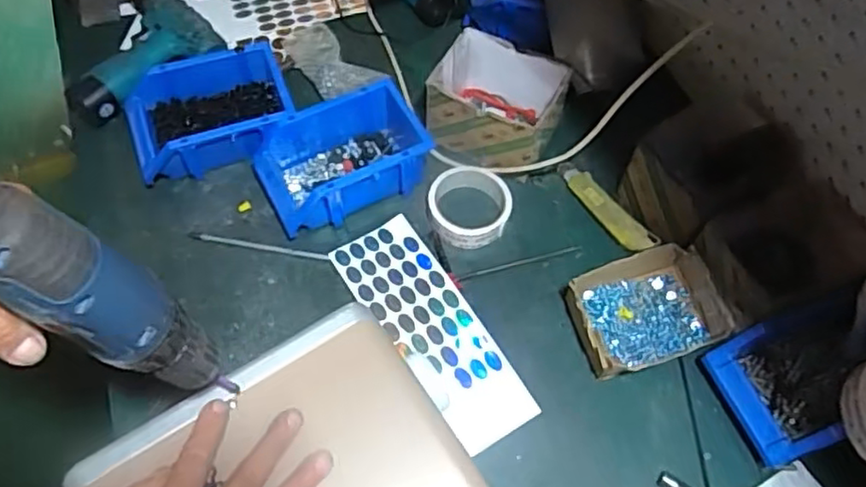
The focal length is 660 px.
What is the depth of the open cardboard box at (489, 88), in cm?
77.1
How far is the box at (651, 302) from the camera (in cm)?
66.7
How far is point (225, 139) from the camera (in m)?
0.73
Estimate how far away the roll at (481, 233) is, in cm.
74.2
